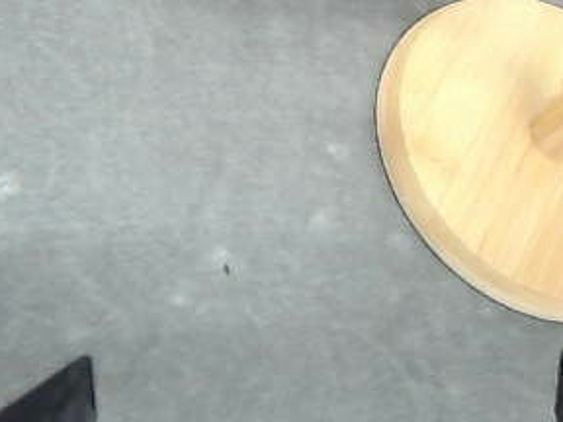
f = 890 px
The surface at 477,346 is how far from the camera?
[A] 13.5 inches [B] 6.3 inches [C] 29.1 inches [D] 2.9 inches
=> A
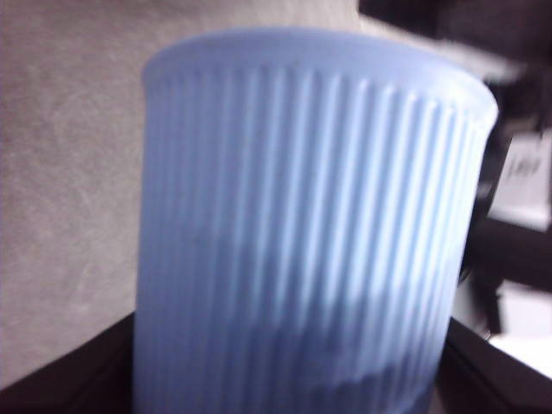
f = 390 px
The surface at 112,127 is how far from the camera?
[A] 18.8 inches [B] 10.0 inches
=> B
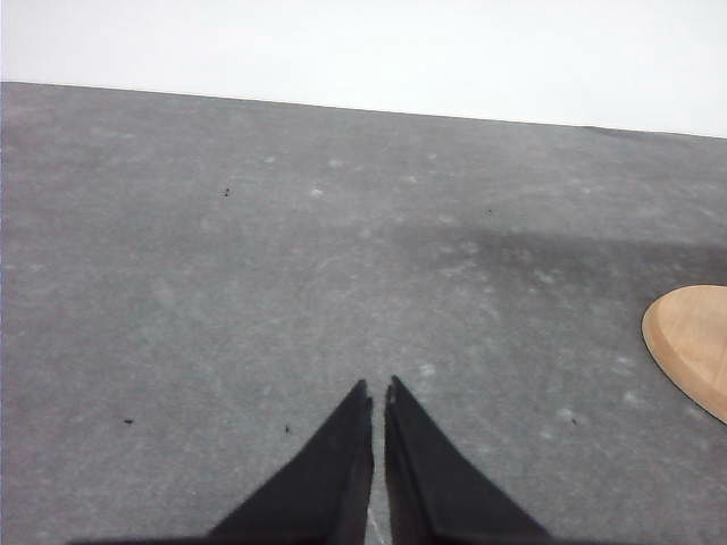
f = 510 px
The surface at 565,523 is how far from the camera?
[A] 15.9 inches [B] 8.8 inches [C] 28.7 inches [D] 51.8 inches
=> B
